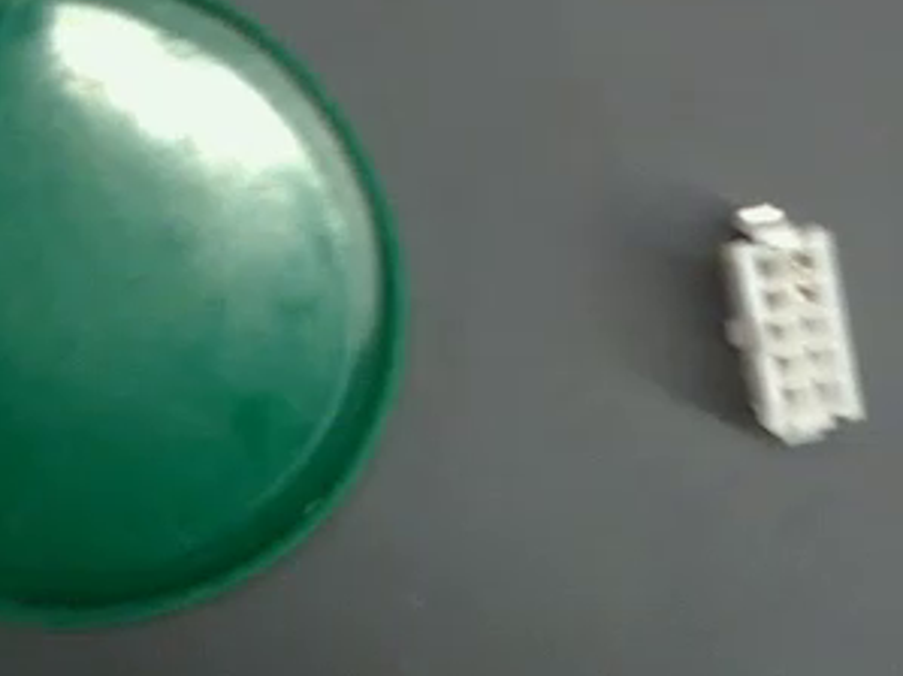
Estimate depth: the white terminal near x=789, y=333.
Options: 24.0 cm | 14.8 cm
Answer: 24.0 cm
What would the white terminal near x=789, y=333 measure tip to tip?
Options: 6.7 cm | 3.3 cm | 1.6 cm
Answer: 3.3 cm
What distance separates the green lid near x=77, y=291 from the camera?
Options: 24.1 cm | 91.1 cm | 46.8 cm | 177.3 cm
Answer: 24.1 cm
